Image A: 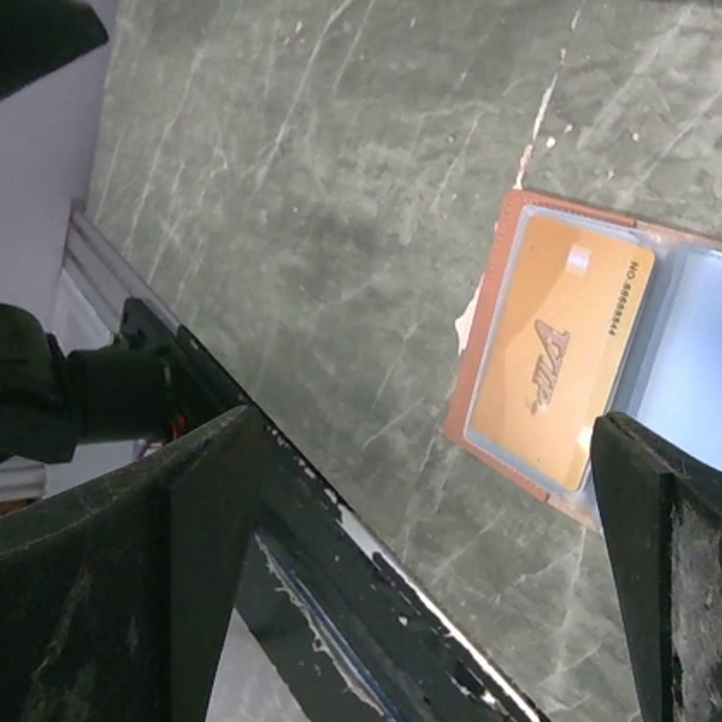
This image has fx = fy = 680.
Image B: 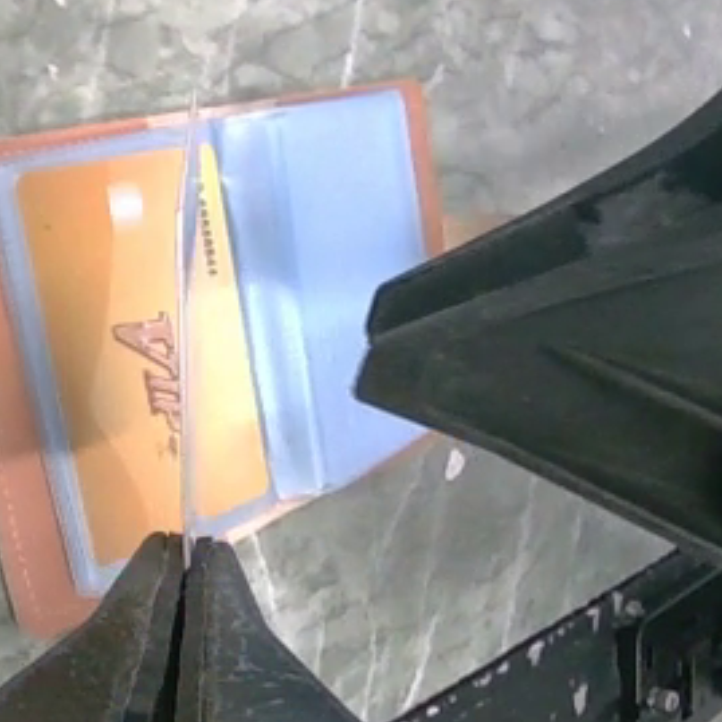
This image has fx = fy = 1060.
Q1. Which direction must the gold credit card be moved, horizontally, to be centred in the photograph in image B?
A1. Right.

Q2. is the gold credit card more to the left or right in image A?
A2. Right.

